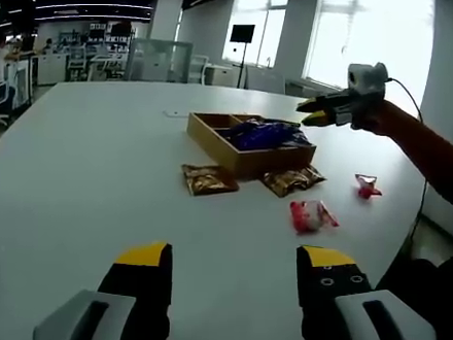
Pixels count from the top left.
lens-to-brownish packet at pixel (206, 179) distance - 30.5 cm
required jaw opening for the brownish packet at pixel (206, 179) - 7.2 cm
